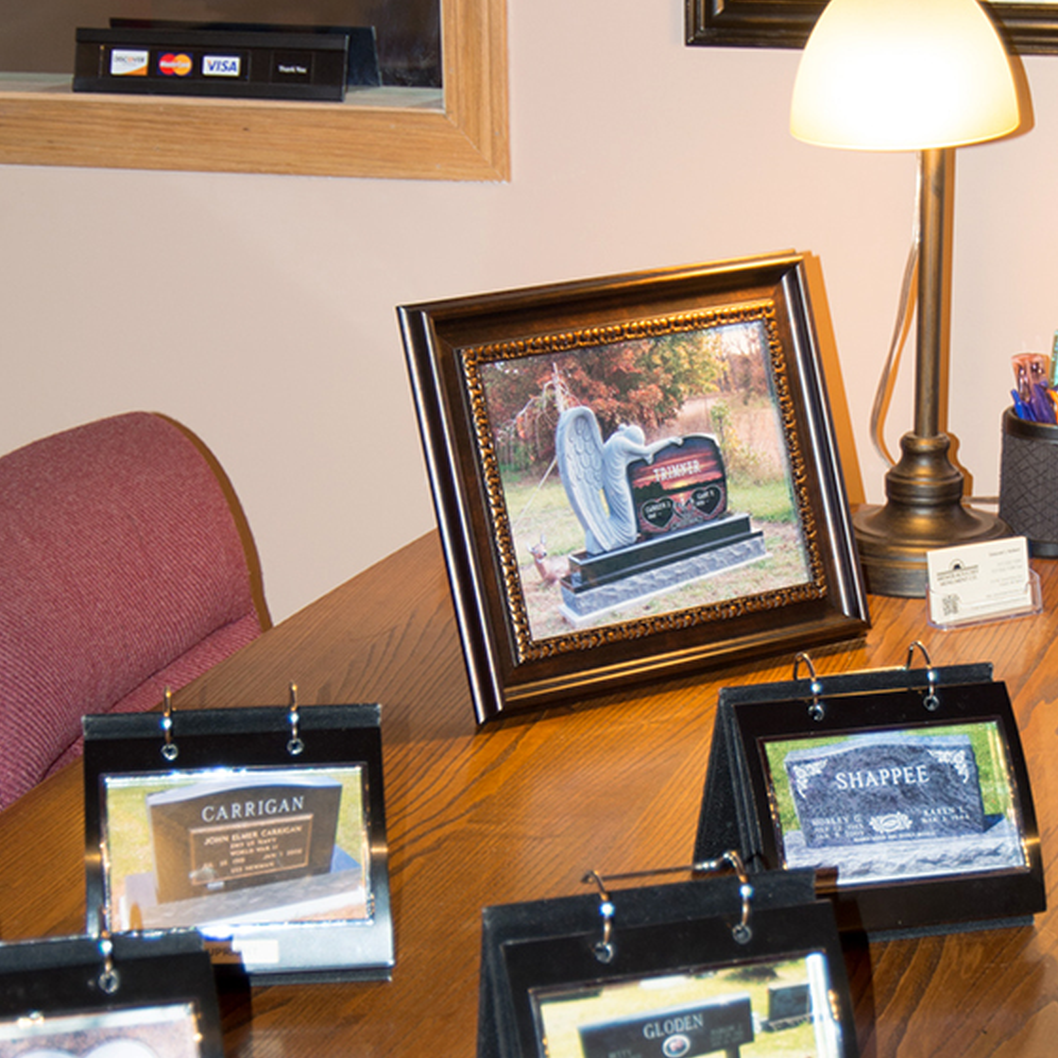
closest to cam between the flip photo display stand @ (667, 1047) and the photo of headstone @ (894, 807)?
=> The nearer one is the flip photo display stand.
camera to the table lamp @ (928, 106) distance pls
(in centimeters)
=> It's roughly 206.2 centimeters from the lens.
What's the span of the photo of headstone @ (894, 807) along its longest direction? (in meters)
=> I'd guess 0.125 meters.
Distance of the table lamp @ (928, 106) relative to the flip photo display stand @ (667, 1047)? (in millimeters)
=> 846 millimeters
